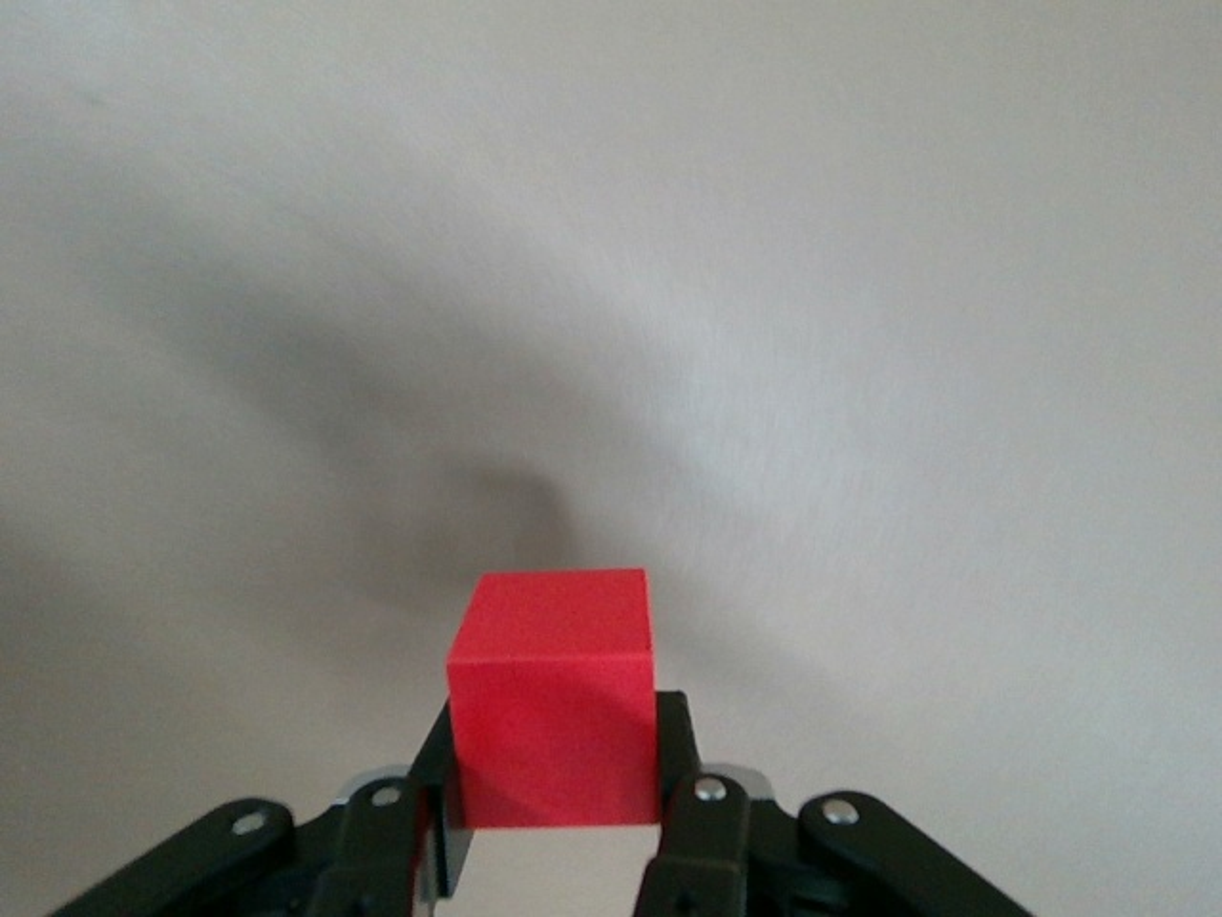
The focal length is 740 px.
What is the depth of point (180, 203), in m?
0.21
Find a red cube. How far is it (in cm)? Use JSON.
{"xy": [548, 667], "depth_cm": 12.8}
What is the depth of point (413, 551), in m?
0.23
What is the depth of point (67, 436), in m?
0.22
